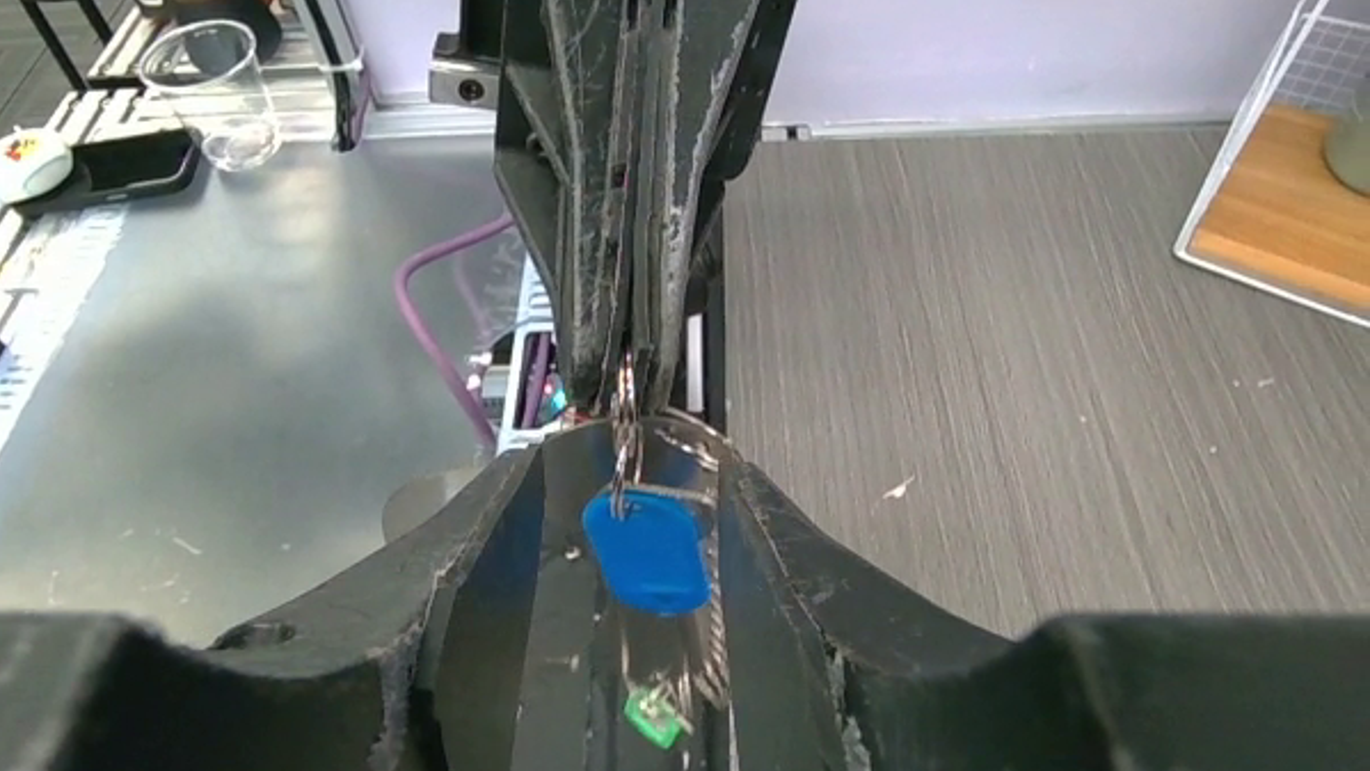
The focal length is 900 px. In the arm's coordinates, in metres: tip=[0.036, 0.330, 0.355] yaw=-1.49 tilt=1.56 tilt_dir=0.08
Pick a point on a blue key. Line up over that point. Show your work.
Blue key: pixel (646, 547)
Spot straight below the gripper: (638, 565)
Gap right in the picture ≈ 0.002 m
Gap up in the picture ≈ 0.002 m
Picture right, in the arm's axes = (cos(yaw), sin(yaw)) = (cos(-1.49), sin(-1.49)) = (0.081, -0.997)
Picture up, in the arm's axes = (-sin(yaw), cos(yaw)) = (0.997, 0.081)
Move = gap right · picture right + gap up · picture up = 0.002 · (0.081, -0.997) + 0.002 · (0.997, 0.081) = (0.002, -0.002) m
Goal = tip + move = (0.036, 0.330) + (0.002, -0.002) = (0.038, 0.328) m
Length of the move = √(0.002² + (-0.002)²) = 0.003 m
Lined up before moving (within 0.02 m)? 0.003 < 0.02, so yes
